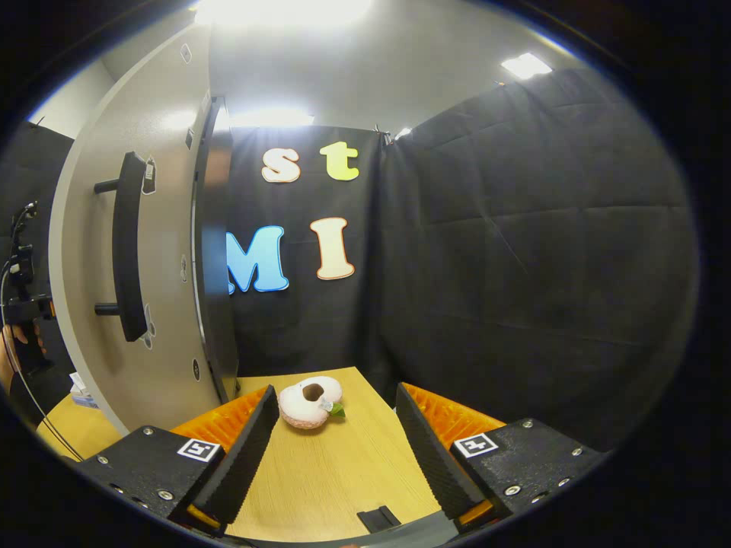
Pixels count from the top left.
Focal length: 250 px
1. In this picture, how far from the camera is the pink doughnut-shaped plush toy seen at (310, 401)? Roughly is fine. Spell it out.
fifty-two centimetres
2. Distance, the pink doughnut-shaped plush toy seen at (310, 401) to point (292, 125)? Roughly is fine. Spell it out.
one hundred thirty-nine centimetres
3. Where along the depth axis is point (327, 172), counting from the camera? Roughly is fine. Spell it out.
one hundred five centimetres
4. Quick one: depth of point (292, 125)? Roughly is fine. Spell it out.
one hundred four centimetres
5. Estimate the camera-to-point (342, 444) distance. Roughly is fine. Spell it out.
forty-four centimetres
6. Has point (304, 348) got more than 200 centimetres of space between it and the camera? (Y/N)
N
